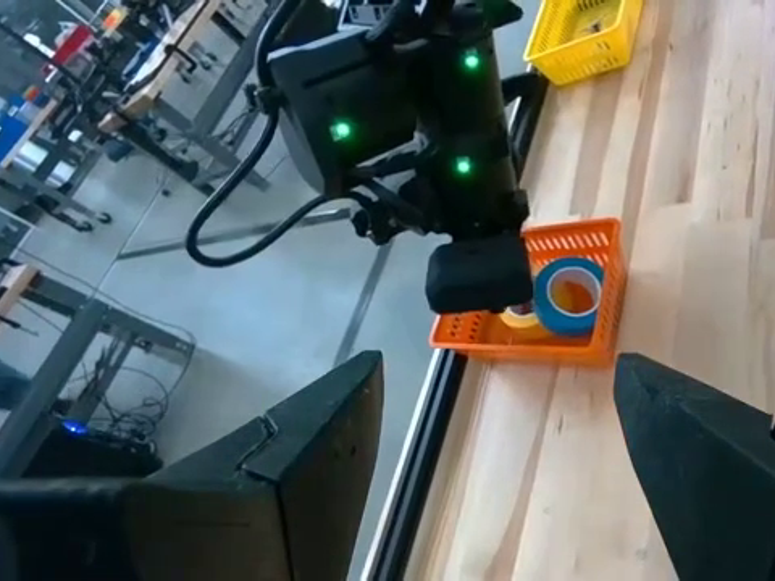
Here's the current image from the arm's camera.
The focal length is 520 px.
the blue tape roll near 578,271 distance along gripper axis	12 inches
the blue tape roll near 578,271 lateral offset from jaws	3 inches right
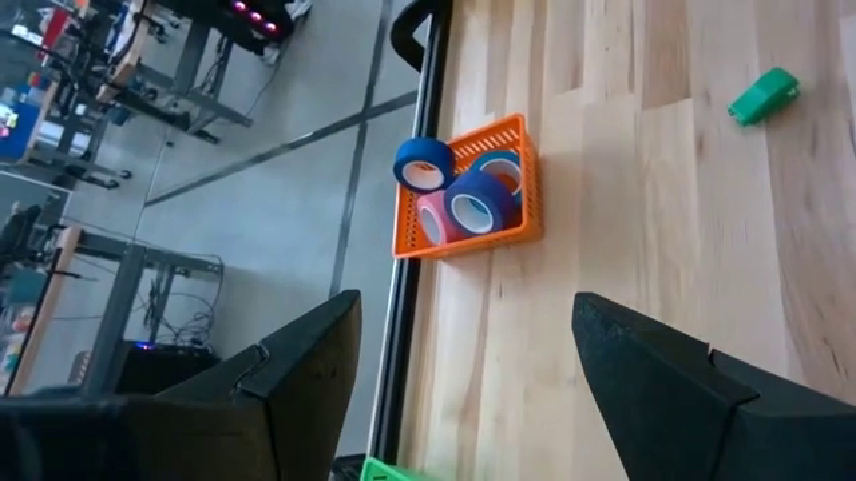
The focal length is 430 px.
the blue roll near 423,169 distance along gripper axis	13 inches
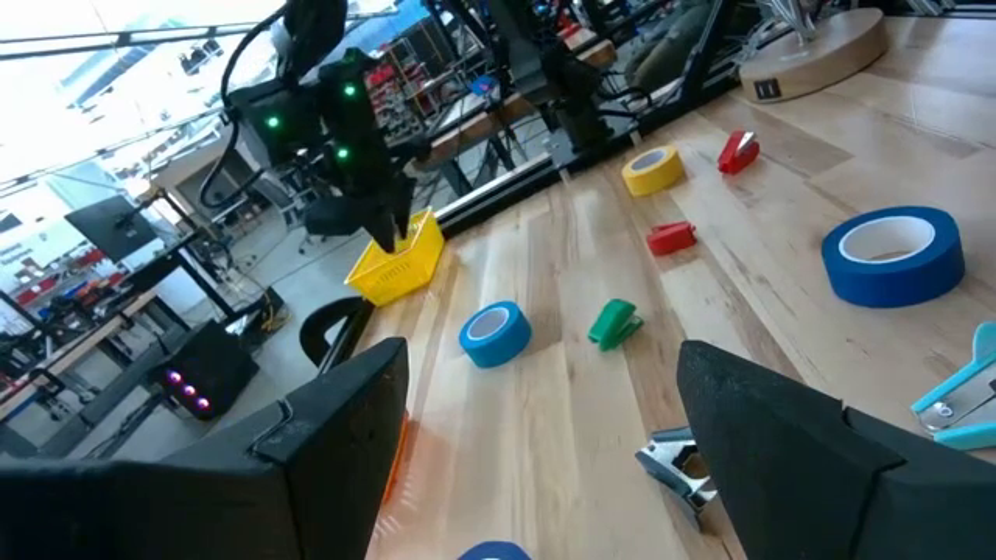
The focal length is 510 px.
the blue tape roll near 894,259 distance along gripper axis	6 inches
